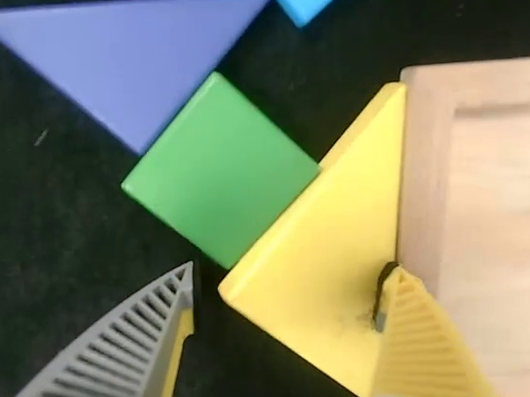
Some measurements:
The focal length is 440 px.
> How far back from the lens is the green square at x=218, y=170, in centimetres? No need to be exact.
roughly 10 centimetres
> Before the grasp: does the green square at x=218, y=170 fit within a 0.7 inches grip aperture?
no
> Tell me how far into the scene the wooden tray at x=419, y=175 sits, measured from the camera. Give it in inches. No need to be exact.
roughly 4 inches
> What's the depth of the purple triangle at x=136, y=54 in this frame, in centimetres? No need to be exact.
roughly 10 centimetres
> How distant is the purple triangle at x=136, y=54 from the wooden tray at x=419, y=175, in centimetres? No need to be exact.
roughly 7 centimetres
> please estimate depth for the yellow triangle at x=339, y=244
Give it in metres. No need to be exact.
roughly 0.11 metres
